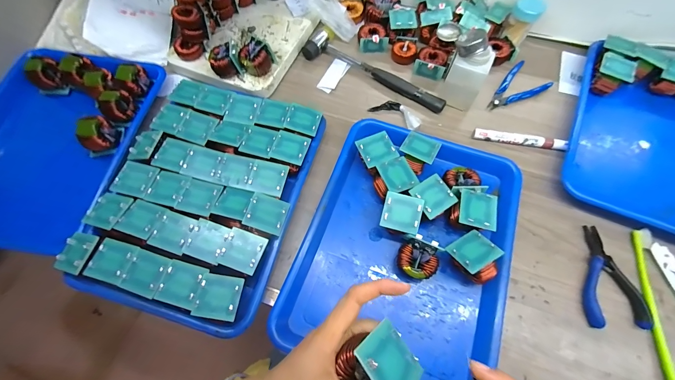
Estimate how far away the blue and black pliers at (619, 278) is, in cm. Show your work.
Edges: (594, 225), (594, 327)
Physical size across the line of sight ~ 12.6 cm
Size in pixels = 327 - 225 = 102 px
Focal length ~ 300 px
Depth = focal length * physical size / size in pixels = 300 * 12.6 / 102 = 37.1 cm
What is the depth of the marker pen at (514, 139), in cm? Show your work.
Edges: (472, 133), (567, 146)
Physical size across the line of sight ~ 14.5 cm
Size in pixels = sqrt((567 - 472)**2 + (146 - 133)**2) = 96 px
Depth = focal length * physical size / size in pixels = 300 * 14.5 / 96 = 45.3 cm
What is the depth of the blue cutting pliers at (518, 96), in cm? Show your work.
Edges: (524, 61), (489, 109)
Physical size across the line of sight ~ 10.1 cm
Size in pixels = sqrt((524 - 489)**2 + (109 - 61)**2) = 59 px
Depth = focal length * physical size / size in pixels = 300 * 10.1 / 59 = 51.4 cm
